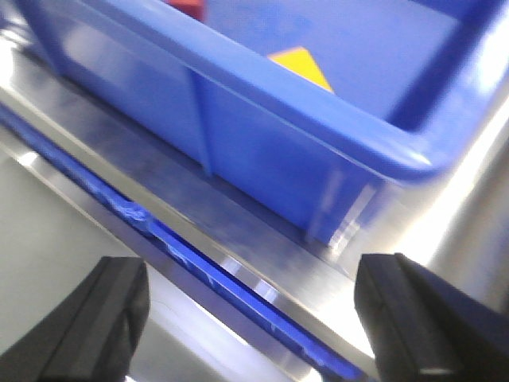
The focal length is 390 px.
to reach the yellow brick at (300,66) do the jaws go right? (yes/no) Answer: yes
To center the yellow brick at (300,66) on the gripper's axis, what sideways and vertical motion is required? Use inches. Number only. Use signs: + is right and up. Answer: [1.6, 1.6]
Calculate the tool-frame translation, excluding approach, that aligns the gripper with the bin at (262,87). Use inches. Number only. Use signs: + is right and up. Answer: [0.1, 1.8]
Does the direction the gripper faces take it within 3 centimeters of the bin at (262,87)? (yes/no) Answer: no
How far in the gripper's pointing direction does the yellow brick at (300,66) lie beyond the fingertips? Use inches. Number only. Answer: 10.7
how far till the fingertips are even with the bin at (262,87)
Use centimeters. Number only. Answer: 7.9
